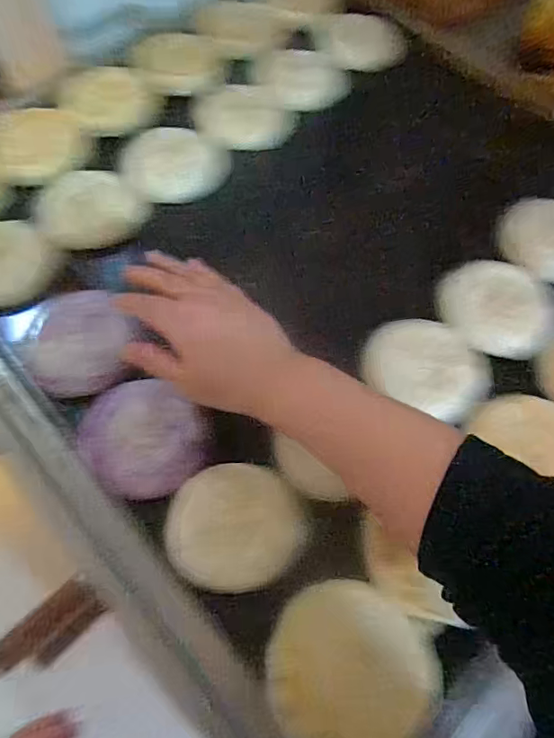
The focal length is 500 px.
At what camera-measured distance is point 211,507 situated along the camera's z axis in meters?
0.384

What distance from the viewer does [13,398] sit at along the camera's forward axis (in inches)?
17.28

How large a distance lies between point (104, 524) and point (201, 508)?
0.081 meters

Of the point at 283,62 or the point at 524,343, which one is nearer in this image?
the point at 524,343

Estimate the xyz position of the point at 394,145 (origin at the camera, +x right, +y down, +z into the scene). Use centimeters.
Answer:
(13.9, -26.5, 60.7)

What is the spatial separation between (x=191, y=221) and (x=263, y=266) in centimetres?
9.9

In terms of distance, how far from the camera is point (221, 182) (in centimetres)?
60.6

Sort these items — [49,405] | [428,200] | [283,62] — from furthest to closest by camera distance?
[283,62]
[428,200]
[49,405]

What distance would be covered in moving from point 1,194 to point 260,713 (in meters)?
0.554

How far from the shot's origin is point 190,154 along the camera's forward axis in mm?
607

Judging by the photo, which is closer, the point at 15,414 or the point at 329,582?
the point at 329,582

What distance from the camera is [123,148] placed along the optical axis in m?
0.597

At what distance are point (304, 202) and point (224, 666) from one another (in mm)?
488

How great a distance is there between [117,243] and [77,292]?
8.3cm

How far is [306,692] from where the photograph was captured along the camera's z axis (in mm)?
351

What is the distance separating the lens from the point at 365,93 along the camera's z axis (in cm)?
64.2

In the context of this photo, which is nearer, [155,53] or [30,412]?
[30,412]

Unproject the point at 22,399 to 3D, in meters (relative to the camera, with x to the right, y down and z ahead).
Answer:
(-0.223, 0.027, 0.438)

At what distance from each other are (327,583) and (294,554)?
0.033 metres

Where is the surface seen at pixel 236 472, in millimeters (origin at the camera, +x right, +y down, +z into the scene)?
(-32, 82, 394)

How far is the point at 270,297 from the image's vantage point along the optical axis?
57.2 cm

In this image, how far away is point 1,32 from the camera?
77.5 cm

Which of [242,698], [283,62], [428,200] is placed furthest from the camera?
[283,62]
